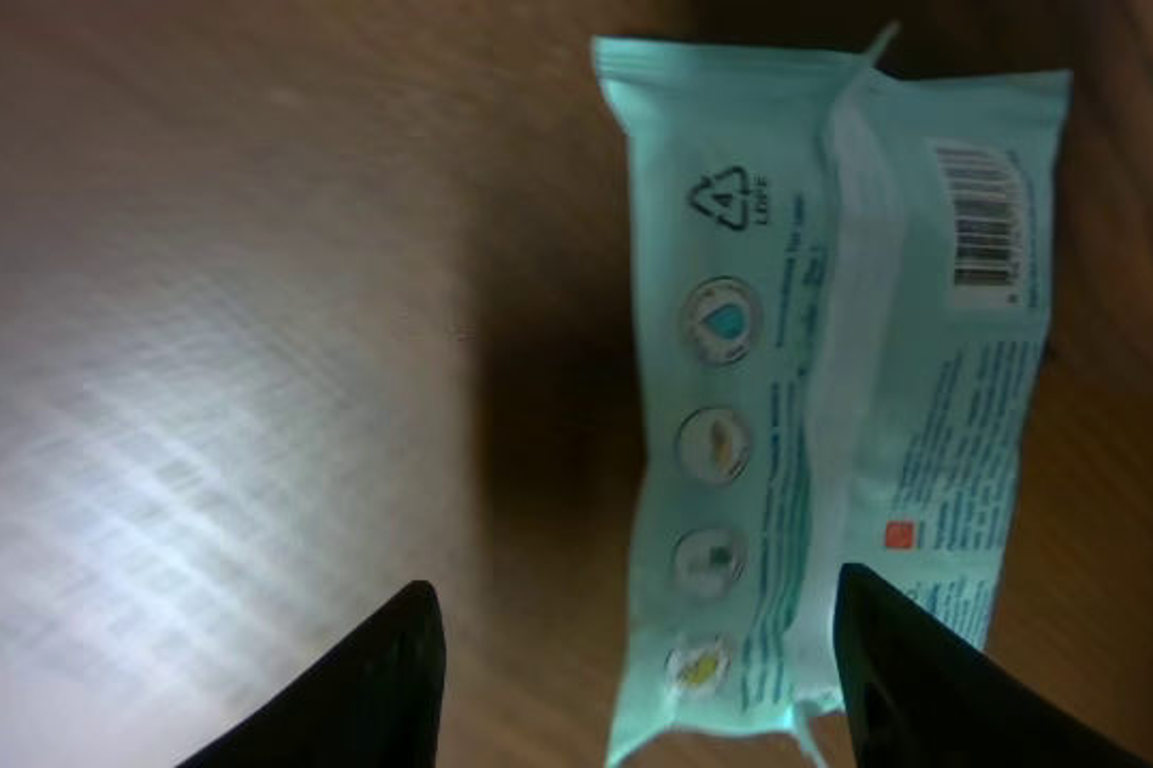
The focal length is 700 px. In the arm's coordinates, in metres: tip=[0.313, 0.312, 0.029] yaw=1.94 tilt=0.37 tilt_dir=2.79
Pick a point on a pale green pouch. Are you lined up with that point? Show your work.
Pale green pouch: at (840, 316)
Going straight down, the gripper lands at: (573, 533)
Error right in the image ~ 0.036 m
Error up in the image ~ 0.043 m
Image right, in the arm's axes = (cos(yaw), sin(yaw)) = (cos(1.94), sin(1.94)) = (-0.361, 0.933)
Image up, in the arm's axes = (-sin(yaw), cos(yaw)) = (-0.933, -0.361)
Move = error right * image right + error up * image up = 0.036 * (-0.361, 0.933) + 0.043 * (-0.933, -0.361) = (-0.053, 0.018) m
New position = tip + move = (0.313, 0.312) + (-0.053, 0.018) = (0.260, 0.330) m
Distance to move = sqrt((-0.053)**2 + 0.018**2) = 0.056 m
Lined up (within 0.02 m)? 0.056 >= 0.02, so no
